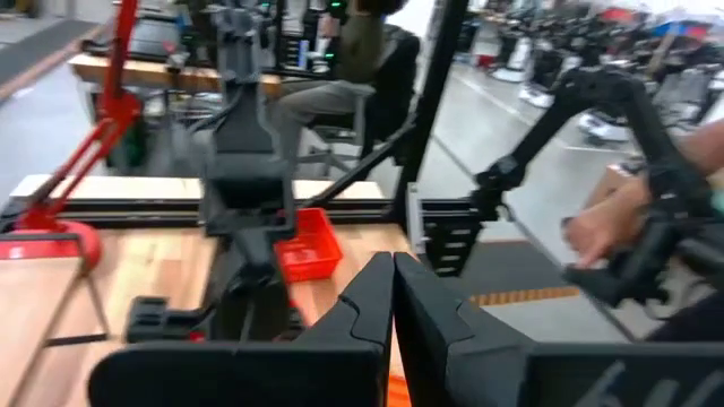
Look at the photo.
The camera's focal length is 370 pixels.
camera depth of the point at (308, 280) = 66.0cm
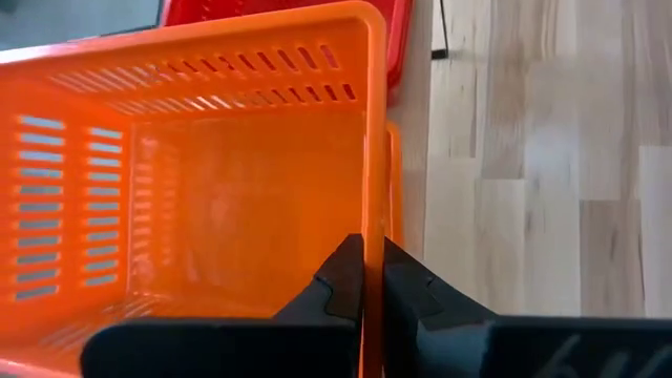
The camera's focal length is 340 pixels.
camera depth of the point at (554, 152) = 31.7cm
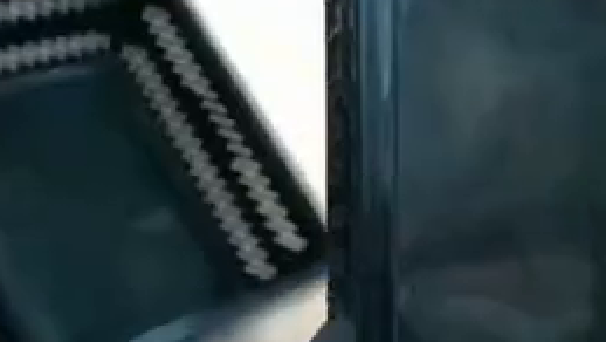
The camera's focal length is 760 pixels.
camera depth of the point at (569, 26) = 22.5cm
